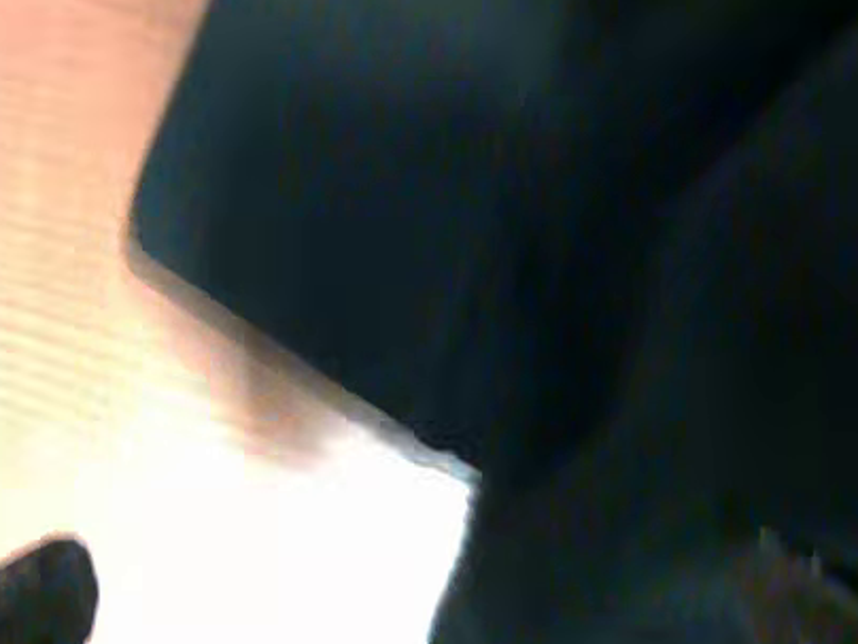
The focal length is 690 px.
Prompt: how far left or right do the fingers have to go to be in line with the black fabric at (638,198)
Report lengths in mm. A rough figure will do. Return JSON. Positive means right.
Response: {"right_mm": 39}

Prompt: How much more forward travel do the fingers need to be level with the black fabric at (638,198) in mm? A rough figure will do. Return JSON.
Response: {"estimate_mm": 48}

